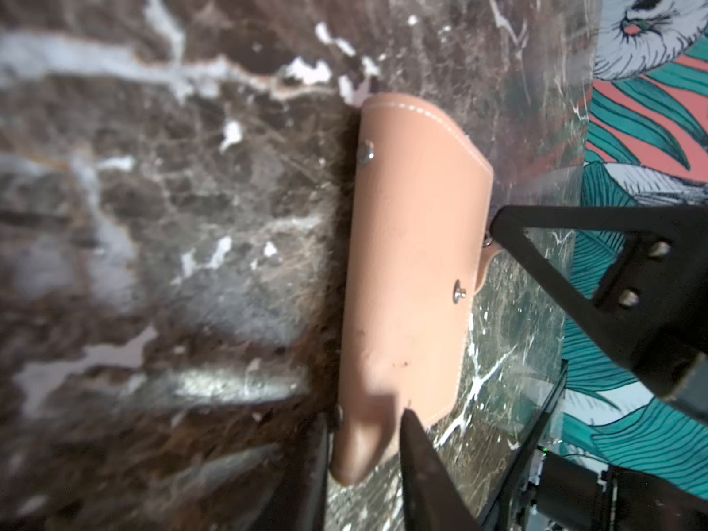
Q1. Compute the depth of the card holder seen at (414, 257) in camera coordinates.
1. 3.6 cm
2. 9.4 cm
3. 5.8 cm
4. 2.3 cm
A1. 2

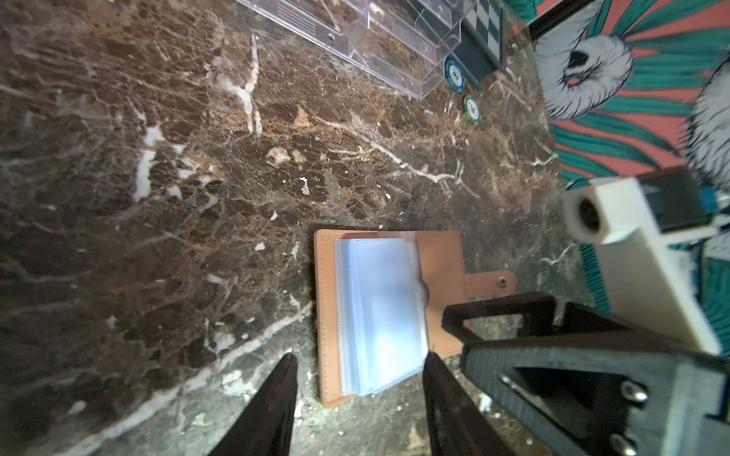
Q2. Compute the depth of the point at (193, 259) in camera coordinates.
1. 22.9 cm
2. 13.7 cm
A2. 2

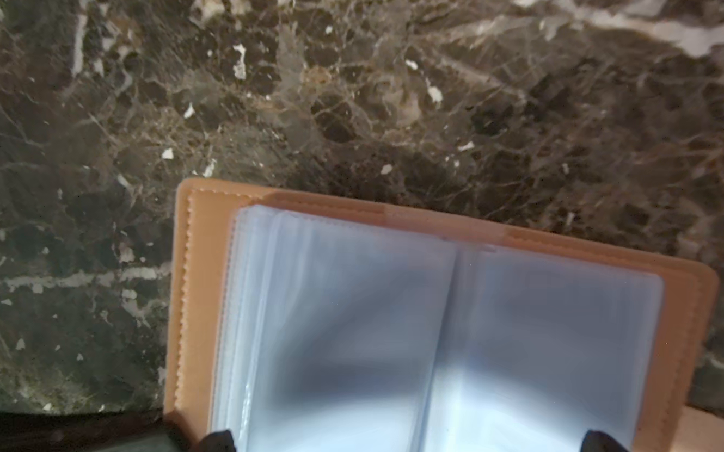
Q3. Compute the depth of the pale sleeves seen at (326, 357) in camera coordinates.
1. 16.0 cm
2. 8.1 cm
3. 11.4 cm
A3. 3

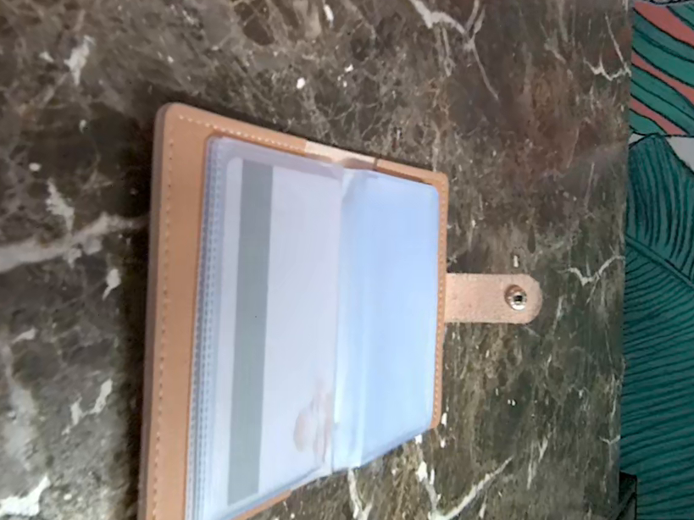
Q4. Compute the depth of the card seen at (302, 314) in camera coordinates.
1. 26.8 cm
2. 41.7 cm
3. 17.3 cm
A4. 3

